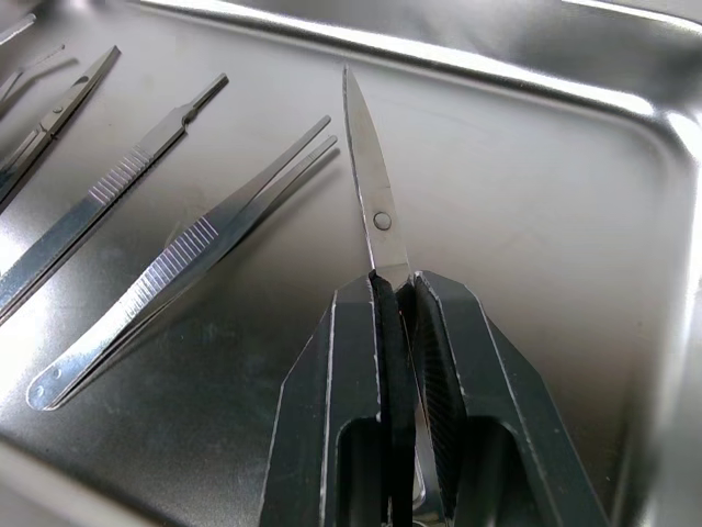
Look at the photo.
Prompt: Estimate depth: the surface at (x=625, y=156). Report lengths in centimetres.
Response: Around 13.8 cm.

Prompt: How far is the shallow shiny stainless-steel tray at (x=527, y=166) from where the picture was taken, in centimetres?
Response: Around 14.0 cm.

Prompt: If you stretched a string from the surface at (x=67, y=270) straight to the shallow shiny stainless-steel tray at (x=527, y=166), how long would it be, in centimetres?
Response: Around 15.4 cm.

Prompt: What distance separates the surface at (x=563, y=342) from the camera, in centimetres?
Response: Around 11.4 cm.

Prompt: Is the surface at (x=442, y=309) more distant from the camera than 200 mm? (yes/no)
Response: No.

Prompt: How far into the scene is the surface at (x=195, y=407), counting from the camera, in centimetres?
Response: Around 11.3 cm.

